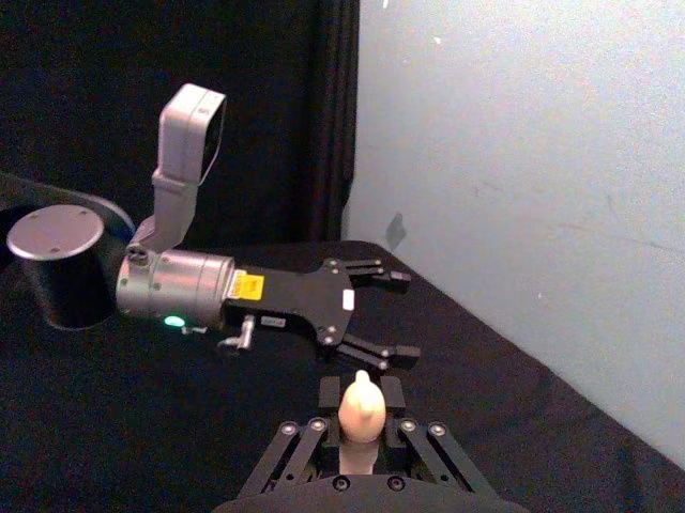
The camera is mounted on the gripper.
Ranking the spot at pixel (371, 171) and the spot at pixel (546, 403) by depth, the farther comes out as the spot at pixel (371, 171).
The spot at pixel (370, 230) lies at roughly 89 centimetres from the camera.
The real-world distance between the spot at pixel (615, 454) and the spot at pixel (371, 171) is approximately 63 centimetres.
Measured in 3D, the distance from the spot at pixel (546, 403) to the spot at pixel (551, 179) is 25 centimetres.
Relative to the camera, the spot at pixel (551, 179) sits at a depth of 48 centimetres.
The depth of the spot at pixel (313, 361) is 47 centimetres.
Of the pair the spot at pixel (615, 454) and the spot at pixel (206, 66), the one farther out is the spot at pixel (206, 66).
In the real scene, the spot at pixel (313, 361) and the spot at pixel (206, 66) are separated by 63 centimetres, point to point.
